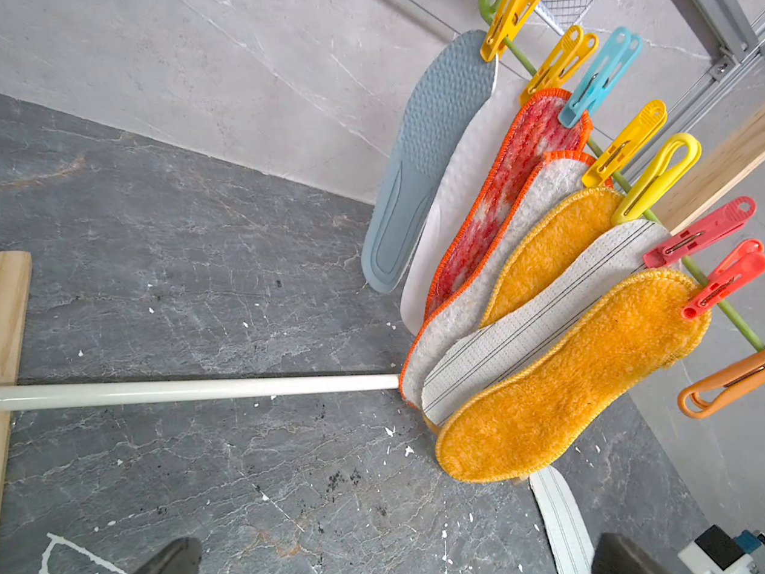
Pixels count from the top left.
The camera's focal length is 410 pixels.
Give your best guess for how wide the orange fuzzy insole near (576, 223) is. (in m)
Around 0.035 m, I'd say.
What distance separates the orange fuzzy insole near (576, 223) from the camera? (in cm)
Close to 27.3 cm.
